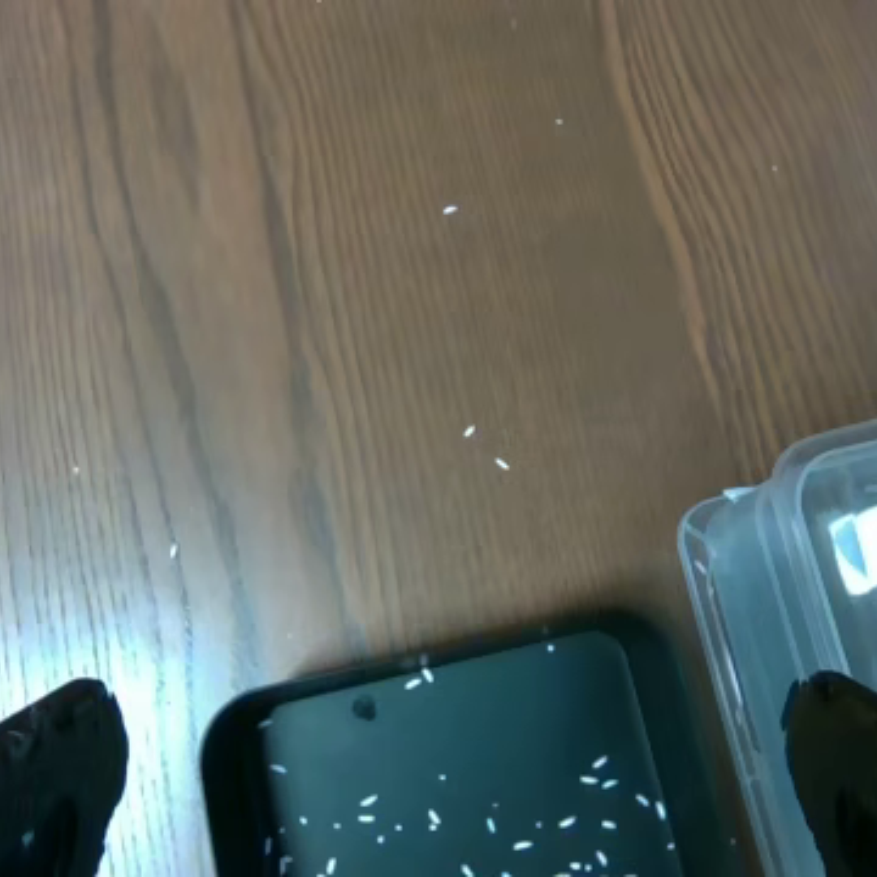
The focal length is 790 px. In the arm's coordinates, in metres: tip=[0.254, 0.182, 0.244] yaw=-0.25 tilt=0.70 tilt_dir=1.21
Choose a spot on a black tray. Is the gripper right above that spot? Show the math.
Black tray: pixel (461, 739)
Where the gripper would land: (386, 658)
Offset right in the picture ≈ 0.032 m
Offset up in the picture ≈ -0.032 m
Picture right, in the arm's axes = (cos(yaw), sin(yaw)) = (cos(-0.25), sin(-0.25)) = (0.969, -0.247)
Picture up, in the arm's axes = (-sin(yaw), cos(yaw)) = (0.247, 0.969)
Move = offset right * picture right + offset up * picture up = 0.032 * (0.969, -0.247) + (-0.032) * (0.247, 0.969) = (0.023, -0.039) m
Target = tip + move = (0.254, 0.182) + (0.023, -0.039) = (0.277, 0.143) m
Distance to move = sqrt(0.023^2 + (-0.039)^2) = 0.045 m
Lined up (within 0.02 m)? 0.045 >= 0.02, so no
